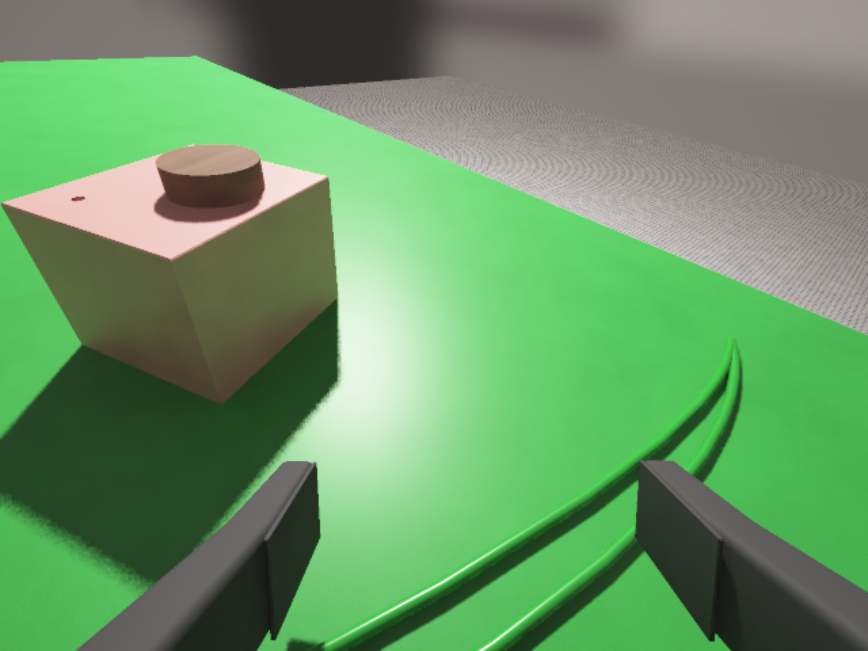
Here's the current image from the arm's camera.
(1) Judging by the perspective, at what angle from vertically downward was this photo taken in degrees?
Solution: 52
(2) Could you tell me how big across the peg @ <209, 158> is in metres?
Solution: 0.04
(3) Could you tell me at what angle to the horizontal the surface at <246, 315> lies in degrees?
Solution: 90
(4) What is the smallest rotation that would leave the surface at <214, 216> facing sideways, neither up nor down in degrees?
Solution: 90
